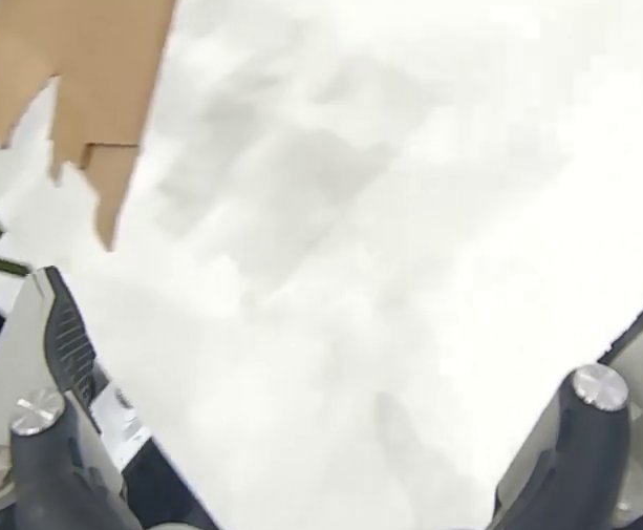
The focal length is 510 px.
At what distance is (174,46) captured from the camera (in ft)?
1.493

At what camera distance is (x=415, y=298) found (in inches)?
11.93

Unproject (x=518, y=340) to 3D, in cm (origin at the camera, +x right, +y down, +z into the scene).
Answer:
(10.4, 4.2, 27.1)

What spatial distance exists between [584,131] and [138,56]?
23.7 centimetres

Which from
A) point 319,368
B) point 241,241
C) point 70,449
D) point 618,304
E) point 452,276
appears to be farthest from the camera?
point 241,241

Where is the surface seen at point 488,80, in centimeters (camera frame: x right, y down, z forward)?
(10.2, -11.6, 30.7)

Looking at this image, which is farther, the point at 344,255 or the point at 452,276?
the point at 344,255

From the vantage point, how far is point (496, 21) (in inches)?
12.26

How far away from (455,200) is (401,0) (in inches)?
6.31

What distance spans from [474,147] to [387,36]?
11.2cm

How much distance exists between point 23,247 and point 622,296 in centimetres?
51.8

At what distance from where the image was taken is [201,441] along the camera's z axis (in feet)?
1.164

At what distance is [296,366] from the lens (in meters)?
0.332

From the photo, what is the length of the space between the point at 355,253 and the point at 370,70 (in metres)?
0.133

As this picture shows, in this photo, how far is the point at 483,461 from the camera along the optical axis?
0.267 m

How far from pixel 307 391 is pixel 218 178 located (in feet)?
0.591

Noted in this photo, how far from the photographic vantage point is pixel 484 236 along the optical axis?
0.291 m

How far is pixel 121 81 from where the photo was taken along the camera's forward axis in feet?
0.746

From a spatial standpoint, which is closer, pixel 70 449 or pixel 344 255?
pixel 70 449

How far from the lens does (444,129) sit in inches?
12.41

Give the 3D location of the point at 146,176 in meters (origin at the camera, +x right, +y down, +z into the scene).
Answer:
(-0.157, -0.076, 0.437)

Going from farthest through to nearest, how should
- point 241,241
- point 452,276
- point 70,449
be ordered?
point 241,241 → point 452,276 → point 70,449

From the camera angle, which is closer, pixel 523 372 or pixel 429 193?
pixel 523 372
